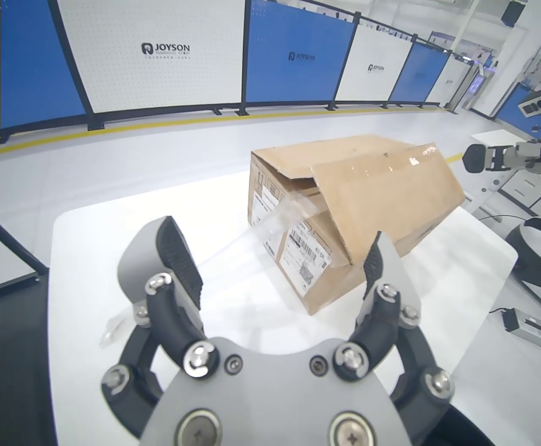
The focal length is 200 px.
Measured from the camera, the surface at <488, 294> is 41 cm away.
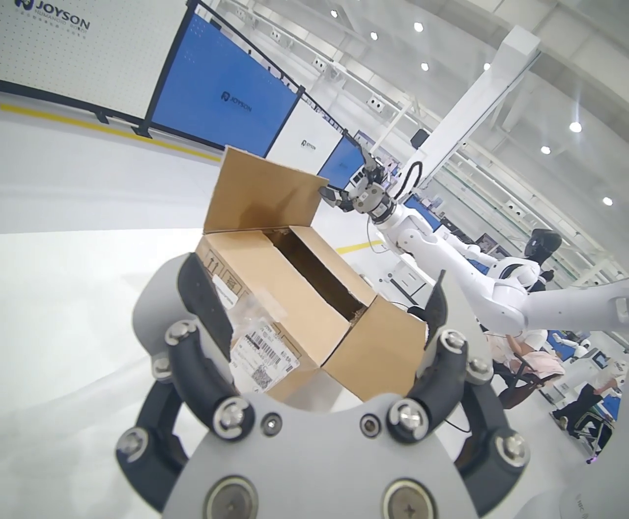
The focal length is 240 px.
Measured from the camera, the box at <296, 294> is 34 cm away.
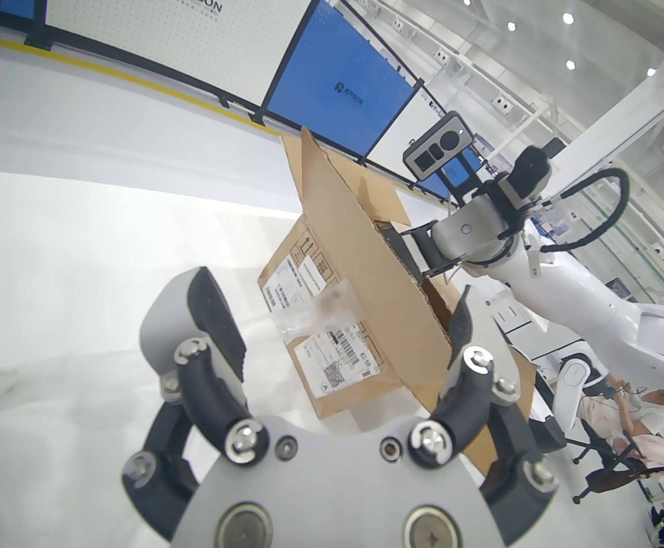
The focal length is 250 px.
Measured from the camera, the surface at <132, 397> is 24 cm away.
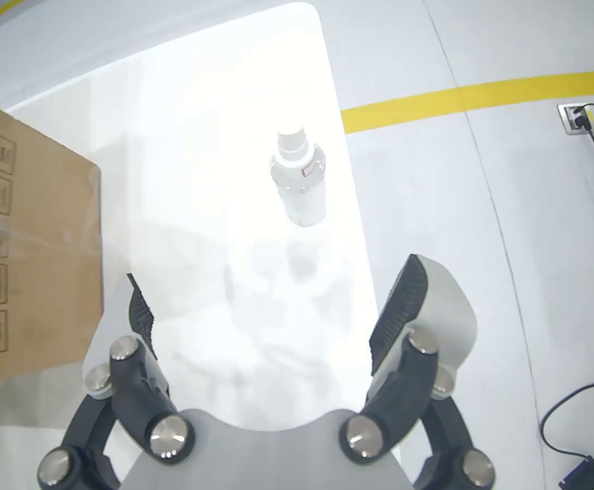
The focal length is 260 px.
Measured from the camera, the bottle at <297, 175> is 17 cm away.
